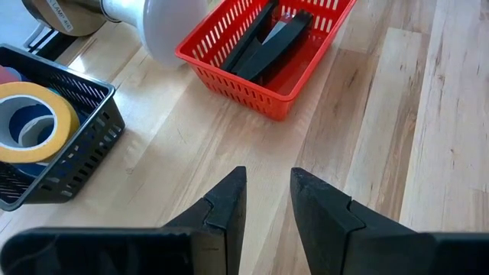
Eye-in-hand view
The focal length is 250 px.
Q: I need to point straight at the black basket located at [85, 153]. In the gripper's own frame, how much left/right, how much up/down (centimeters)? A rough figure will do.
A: left by 15 centimeters, then down by 3 centimeters
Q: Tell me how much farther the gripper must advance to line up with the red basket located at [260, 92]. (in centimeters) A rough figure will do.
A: approximately 11 centimeters
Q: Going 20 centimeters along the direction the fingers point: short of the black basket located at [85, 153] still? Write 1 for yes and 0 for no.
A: 0
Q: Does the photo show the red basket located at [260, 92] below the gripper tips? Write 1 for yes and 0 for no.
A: 0
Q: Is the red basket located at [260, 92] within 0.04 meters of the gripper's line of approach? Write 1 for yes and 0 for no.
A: 1
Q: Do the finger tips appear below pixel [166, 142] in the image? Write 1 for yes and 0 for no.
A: 1
